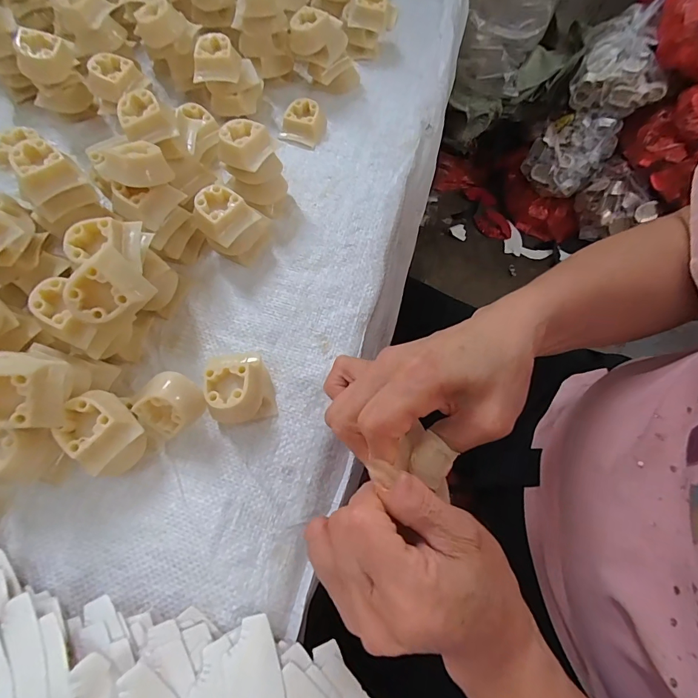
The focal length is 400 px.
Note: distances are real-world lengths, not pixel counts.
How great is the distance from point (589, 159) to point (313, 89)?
98.1 cm

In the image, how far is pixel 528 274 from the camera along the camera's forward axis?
116.8 cm

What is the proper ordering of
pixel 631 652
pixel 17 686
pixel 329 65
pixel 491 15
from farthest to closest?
pixel 491 15
pixel 329 65
pixel 631 652
pixel 17 686

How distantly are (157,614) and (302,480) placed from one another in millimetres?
111

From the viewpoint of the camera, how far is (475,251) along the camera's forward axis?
3.858 feet

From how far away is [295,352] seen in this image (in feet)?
0.975

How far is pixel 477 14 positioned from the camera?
0.881 meters

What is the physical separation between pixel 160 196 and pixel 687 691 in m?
0.410

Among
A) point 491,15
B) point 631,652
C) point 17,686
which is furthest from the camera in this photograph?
point 491,15

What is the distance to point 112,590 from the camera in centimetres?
24.0

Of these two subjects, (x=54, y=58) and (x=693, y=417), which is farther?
(x=54, y=58)

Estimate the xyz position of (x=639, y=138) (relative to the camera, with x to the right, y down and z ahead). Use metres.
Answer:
(0.732, -0.530, 1.002)

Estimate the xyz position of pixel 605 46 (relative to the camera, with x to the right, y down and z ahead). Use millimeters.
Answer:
(634, -747, 982)

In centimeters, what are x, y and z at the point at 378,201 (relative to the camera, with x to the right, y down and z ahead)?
(2.6, -12.9, 34.8)

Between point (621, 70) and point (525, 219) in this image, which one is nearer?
point (621, 70)

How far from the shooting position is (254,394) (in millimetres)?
259

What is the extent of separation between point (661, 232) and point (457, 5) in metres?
0.367

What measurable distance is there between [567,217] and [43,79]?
1213mm

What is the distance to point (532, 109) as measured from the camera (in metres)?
1.118

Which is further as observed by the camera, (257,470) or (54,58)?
(54,58)

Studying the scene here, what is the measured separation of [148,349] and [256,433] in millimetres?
110

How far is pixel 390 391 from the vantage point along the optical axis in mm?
183

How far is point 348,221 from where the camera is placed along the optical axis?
1.122 ft
